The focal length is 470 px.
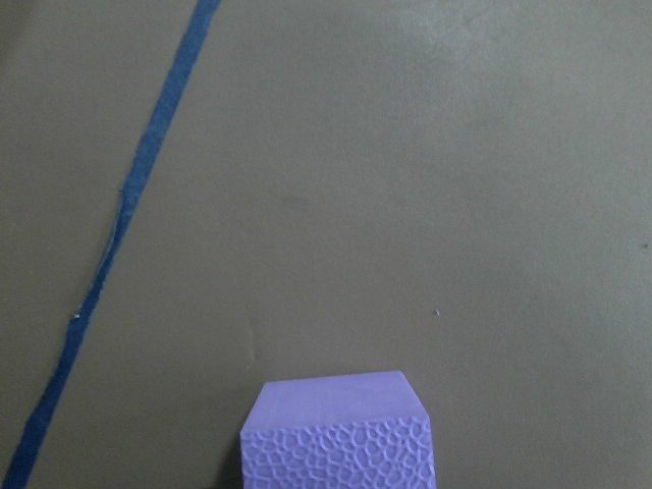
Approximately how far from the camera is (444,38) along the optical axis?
218 millimetres

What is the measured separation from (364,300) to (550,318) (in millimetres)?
85

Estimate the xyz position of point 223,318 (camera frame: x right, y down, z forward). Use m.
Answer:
(-0.046, 0.034, 0.211)

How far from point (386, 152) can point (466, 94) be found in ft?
0.150

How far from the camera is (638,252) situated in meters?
0.214

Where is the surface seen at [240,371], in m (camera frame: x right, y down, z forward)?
(-0.038, 0.057, 0.210)

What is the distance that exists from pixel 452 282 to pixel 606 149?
3.71 inches

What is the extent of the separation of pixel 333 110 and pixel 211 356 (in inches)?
4.88

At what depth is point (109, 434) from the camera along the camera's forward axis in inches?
8.19

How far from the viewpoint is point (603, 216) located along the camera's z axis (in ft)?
0.705

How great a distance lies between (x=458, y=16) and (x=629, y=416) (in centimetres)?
19.8

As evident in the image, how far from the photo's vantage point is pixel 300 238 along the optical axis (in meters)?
0.213

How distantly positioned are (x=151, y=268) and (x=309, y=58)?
0.120m

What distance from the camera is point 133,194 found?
213mm

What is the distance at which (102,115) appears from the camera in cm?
21.4

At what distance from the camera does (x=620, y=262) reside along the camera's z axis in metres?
0.214

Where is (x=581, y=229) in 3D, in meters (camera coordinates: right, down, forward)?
(0.116, -0.006, 0.214)

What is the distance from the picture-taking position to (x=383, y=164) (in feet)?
0.704
